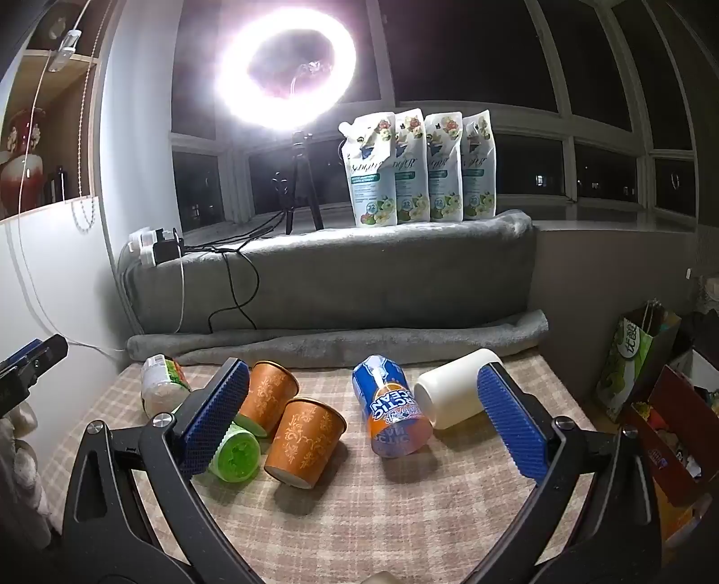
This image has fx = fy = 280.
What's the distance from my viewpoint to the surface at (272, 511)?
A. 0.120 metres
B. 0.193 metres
B
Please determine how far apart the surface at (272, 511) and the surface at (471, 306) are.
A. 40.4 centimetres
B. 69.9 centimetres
A
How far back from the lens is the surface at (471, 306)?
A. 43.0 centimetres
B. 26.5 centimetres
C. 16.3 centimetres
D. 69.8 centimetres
A
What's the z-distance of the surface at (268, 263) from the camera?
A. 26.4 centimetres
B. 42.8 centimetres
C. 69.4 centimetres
B
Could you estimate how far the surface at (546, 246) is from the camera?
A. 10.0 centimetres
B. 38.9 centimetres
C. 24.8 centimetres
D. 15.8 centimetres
B
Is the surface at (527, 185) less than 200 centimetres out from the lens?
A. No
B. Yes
B
